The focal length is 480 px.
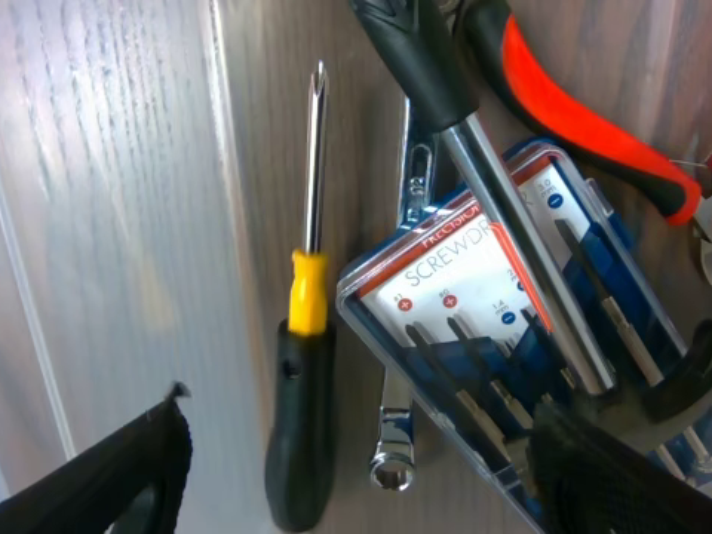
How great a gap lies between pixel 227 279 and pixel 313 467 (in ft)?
0.230

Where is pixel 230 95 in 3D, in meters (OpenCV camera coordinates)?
(-0.039, -0.053, 0.147)

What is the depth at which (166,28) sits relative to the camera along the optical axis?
5.64 inches

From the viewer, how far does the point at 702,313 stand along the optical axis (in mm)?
155

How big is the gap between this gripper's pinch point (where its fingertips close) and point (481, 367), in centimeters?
6.0

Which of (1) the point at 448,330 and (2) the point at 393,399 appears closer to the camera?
(1) the point at 448,330

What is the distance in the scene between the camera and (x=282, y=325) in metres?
0.151

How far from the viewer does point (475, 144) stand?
11.1 centimetres

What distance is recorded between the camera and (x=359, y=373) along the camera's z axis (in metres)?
0.169

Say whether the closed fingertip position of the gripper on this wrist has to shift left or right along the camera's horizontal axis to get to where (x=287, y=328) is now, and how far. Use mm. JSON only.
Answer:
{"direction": "left", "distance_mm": 21}

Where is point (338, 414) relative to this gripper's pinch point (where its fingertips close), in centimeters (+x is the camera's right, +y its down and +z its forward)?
(-0.6, 1.9, 8.0)

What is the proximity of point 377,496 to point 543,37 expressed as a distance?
0.549ft

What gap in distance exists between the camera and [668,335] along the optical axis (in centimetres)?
13.3

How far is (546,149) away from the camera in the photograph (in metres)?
0.123

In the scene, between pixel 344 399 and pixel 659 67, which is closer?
pixel 659 67

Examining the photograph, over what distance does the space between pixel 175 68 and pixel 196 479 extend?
0.151 m

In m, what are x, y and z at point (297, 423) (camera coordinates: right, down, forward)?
(-0.019, 0.050, 0.155)

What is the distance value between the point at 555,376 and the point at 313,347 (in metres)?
0.071

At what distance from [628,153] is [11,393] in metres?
0.226

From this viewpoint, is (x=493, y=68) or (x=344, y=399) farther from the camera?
(x=344, y=399)

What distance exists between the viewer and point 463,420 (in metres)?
0.145

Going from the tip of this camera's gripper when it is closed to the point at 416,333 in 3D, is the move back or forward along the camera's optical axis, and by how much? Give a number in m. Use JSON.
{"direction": "forward", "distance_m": 0.046}

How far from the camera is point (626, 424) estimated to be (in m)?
0.123

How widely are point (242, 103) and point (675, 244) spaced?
142 millimetres

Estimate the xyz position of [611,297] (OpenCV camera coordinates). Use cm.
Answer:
(7.0, 0.8, 13.0)
